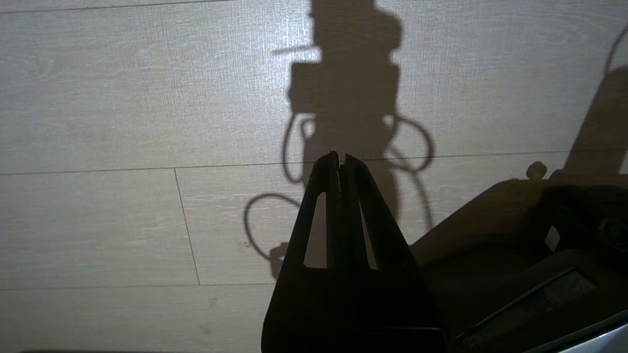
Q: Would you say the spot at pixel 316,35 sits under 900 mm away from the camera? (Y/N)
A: Y
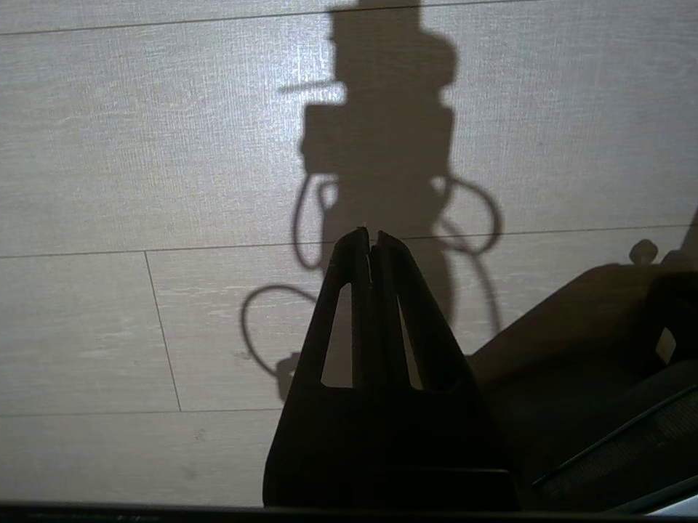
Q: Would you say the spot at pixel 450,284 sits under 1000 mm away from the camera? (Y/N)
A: Y
